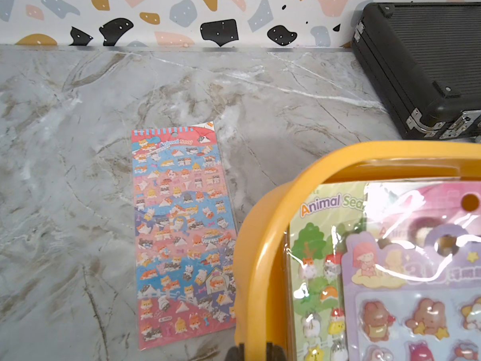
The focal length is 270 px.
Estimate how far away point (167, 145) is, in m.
0.300
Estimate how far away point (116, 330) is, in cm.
21.4
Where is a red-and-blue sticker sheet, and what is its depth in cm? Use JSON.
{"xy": [185, 221], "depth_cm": 26.2}
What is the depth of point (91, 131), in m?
0.297
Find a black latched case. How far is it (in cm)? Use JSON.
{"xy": [472, 70], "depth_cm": 33.3}
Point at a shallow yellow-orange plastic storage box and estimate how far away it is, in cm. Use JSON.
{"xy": [387, 159], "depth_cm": 10.7}
